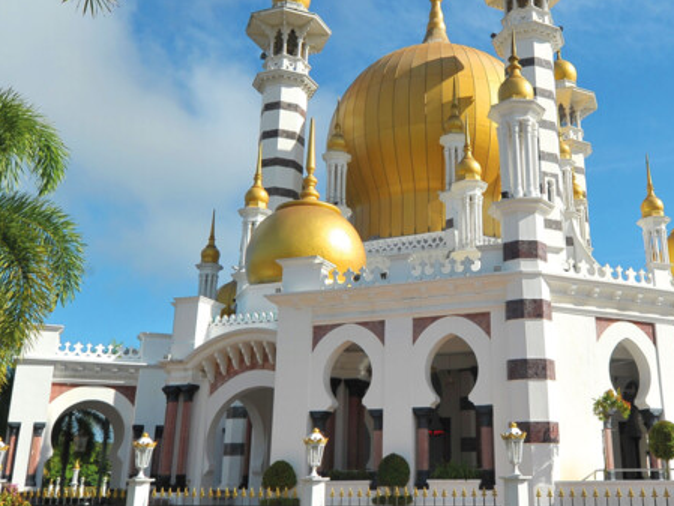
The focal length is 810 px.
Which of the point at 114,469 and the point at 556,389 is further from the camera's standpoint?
the point at 114,469

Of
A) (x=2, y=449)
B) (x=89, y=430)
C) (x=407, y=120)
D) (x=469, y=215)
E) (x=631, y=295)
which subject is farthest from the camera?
(x=89, y=430)

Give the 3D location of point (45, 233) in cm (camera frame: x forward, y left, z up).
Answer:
(1498, 507, 35)

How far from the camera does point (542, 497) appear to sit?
15.1 m

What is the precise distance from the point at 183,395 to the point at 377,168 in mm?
11041

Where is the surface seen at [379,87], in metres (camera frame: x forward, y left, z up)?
(30.61, -1.62, 6.22)

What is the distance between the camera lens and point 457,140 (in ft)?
87.7

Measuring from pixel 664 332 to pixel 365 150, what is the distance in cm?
1416

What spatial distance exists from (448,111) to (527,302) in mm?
13178

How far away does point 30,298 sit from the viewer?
14264 millimetres

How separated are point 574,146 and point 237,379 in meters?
18.7

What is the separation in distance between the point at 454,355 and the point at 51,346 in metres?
12.4

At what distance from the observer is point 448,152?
27.0 metres

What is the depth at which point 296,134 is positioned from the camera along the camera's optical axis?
31.1 m

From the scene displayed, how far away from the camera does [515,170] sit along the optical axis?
18922 mm

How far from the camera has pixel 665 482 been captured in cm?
1523

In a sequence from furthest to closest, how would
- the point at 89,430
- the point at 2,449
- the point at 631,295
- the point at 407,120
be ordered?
1. the point at 89,430
2. the point at 407,120
3. the point at 631,295
4. the point at 2,449

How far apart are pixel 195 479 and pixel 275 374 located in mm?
4416

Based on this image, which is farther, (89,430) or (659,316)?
(89,430)

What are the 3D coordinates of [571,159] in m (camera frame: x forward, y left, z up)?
(29.62, -8.76, 3.49)

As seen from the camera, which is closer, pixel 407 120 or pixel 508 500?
pixel 508 500

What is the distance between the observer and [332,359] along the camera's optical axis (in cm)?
1883

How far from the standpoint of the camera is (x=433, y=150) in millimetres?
28636
